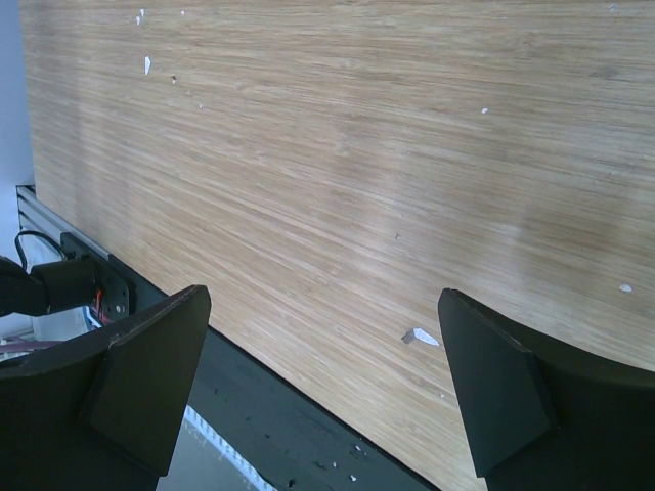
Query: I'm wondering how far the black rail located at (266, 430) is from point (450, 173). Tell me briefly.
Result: They're about 268 mm apart.
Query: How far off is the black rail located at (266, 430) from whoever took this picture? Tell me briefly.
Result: 346 mm or so.
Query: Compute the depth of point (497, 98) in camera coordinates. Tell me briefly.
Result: About 190 mm.
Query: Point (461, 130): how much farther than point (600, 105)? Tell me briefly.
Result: Around 38 mm, I think.
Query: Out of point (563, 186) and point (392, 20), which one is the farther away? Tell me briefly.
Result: I'd go with point (392, 20).
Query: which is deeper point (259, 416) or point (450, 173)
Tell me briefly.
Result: Point (259, 416).
